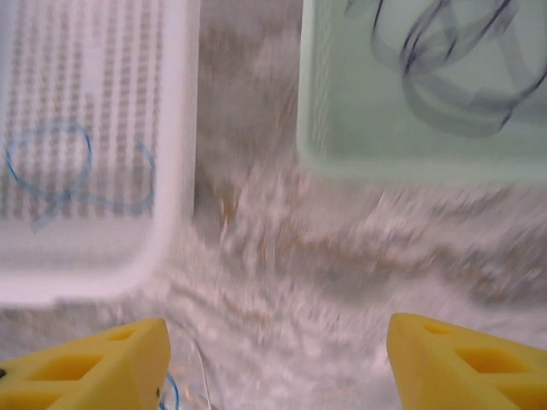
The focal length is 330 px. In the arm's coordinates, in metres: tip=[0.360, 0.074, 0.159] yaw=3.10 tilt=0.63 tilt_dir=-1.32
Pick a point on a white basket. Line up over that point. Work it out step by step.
White basket: pixel (86, 66)
Going straight down, the gripper lands at: (320, 288)
Offset right in the picture ≈ -0.191 m
Offset up in the picture ≈ 0.186 m
Picture right, in the arm's axes = (cos(yaw), sin(yaw)) = (cos(3.10), sin(3.10)) = (-0.999, 0.042)
Picture up, in the arm's axes = (-sin(yaw), cos(yaw)) = (-0.042, -0.999)
Move = offset right × picture right + offset up × picture up = -0.191 × (-0.999, 0.042) + 0.186 × (-0.042, -0.999) = (0.183, -0.194) m
New position = tip + move = (0.360, 0.074) + (0.183, -0.194) = (0.543, -0.120) m
Length of the move = √(0.183² + (-0.194)²) = 0.267 m
Lined up to begin with (within 0.02 m)? 0.267 ≥ 0.02, so no
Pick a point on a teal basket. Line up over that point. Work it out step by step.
Teal basket: pixel (385, 115)
Going straight down, the gripper lands at: (320, 288)
Offset right in the picture ≈ 0.050 m
Offset up in the picture ≈ 0.118 m
Picture right, in the arm's axes = (cos(yaw), sin(yaw)) = (cos(3.10), sin(3.10)) = (-0.999, 0.042)
Picture up, in the arm's axes = (-sin(yaw), cos(yaw)) = (-0.042, -0.999)
Move = offset right × picture right + offset up × picture up = 0.050 × (-0.999, 0.042) + 0.118 × (-0.042, -0.999) = (-0.055, -0.116) m
New position = tip + move = (0.360, 0.074) + (-0.055, -0.116) = (0.305, -0.042) m
Length of the move = √((-0.055)² + (-0.116)²) = 0.128 m
Lined up to begin with (within 0.02 m)? 0.128 ≥ 0.02, so no
